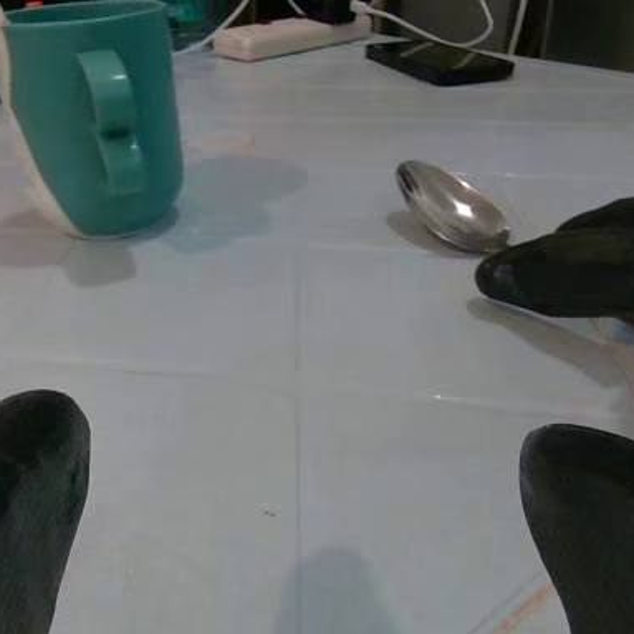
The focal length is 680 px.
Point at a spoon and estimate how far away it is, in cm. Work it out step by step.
Position in the image: (447, 206)
Endpoints: (433, 234), (467, 183)
Apparent size = sqrt((467 - 433)^2 + (234 - 183)^2) = 61 px
Real size ≈ 2.8 cm
Depth = focal length * real size / apparent size = 680 * 2.8 / 61 = 31.2 cm
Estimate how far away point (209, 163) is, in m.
0.417
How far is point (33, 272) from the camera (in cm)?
31.0
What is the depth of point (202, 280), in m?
0.298
